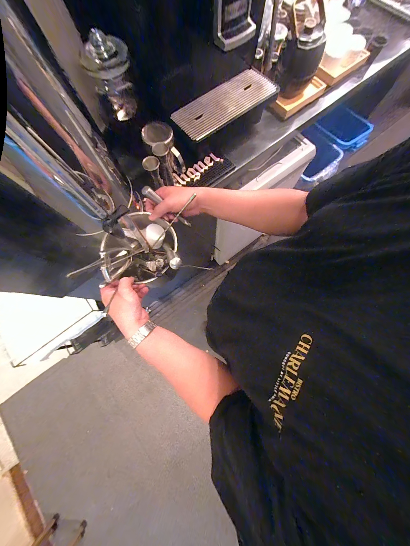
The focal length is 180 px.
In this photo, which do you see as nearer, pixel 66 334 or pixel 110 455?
pixel 66 334

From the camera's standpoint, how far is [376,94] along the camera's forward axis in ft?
3.012

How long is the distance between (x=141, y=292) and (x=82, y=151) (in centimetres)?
29.1

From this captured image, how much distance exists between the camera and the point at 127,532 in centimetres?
112.6

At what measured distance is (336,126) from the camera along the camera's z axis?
1058 millimetres

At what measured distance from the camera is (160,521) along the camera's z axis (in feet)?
3.717

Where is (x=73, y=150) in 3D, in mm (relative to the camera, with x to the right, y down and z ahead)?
(-233, -217, 319)

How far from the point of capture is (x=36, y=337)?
70.1cm

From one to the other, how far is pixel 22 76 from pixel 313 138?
122.3 centimetres

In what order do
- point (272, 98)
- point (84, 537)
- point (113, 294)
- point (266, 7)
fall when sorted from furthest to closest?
point (84, 537) → point (272, 98) → point (266, 7) → point (113, 294)

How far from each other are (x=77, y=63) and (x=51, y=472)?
2024mm

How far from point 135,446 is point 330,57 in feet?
7.113

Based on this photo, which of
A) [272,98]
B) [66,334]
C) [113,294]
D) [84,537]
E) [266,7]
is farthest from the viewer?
[84,537]

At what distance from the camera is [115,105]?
0.490m

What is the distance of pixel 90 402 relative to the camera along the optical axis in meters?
1.261

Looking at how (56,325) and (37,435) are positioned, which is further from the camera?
(37,435)

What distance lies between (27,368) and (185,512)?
4.948 feet

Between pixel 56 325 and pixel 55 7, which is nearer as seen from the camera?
pixel 55 7

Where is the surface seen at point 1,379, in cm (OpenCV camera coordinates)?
(-148.2, 77.9, 131.3)

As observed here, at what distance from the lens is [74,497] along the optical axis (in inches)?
45.68

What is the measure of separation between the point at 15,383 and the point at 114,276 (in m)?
1.749

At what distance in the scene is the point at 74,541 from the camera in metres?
1.047

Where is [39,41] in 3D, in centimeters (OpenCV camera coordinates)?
(-21.1, -29.5, 23.0)
